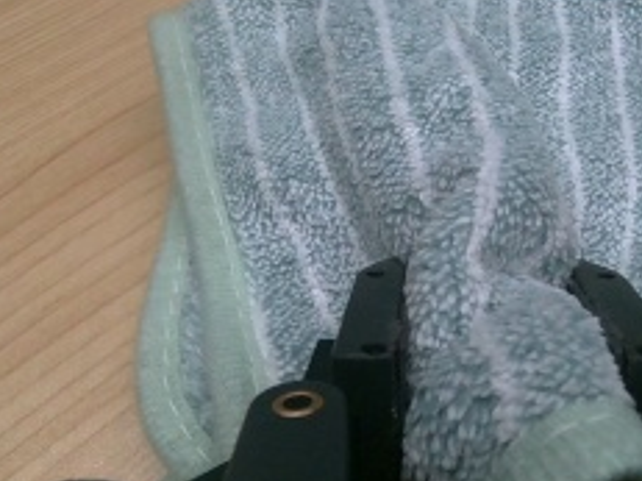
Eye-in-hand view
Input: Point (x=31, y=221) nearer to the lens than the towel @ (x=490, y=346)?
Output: nope
